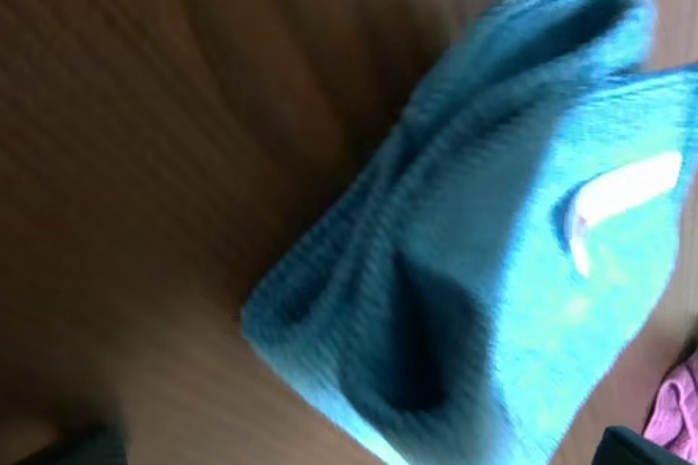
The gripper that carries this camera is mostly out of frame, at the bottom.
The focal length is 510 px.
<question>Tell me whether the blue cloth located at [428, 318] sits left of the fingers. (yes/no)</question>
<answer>No</answer>
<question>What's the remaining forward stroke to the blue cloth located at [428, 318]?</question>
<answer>1.6 cm</answer>
